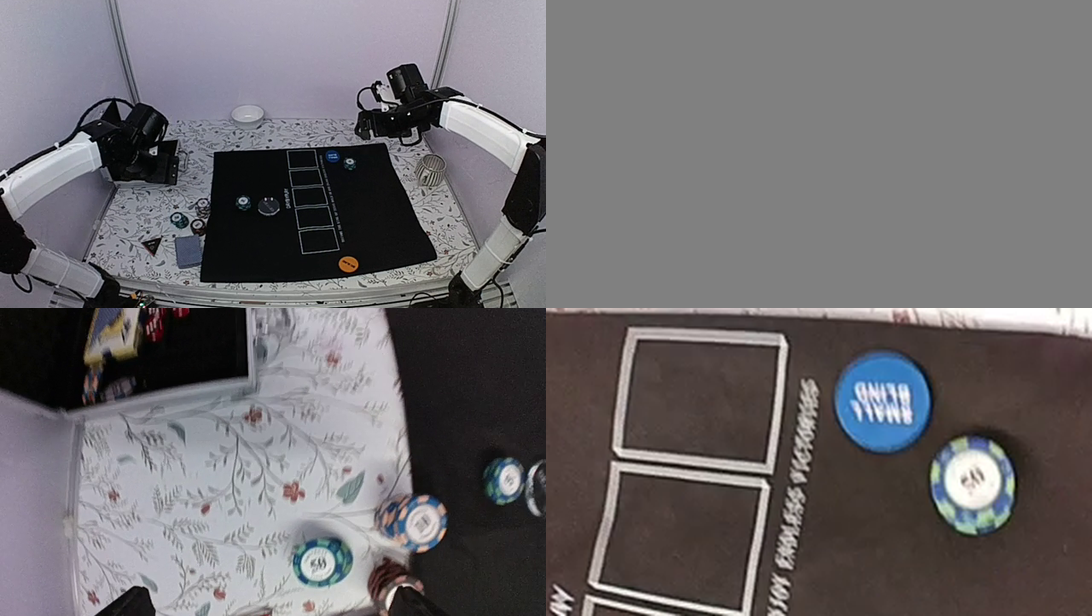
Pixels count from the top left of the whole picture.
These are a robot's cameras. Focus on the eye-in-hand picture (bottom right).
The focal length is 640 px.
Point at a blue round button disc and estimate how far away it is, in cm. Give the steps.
Position in the image: (882, 403)
Edge pixels: (883, 352), (883, 453)
Size in pixels = 453 - 352 = 101 px
Physical size: about 5.2 cm
Depth = focal length * physical size / size in pixels = 640 * 5.2 / 101 = 33.0 cm
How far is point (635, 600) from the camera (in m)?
0.319
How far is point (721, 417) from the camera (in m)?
0.339
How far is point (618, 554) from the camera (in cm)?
32.8
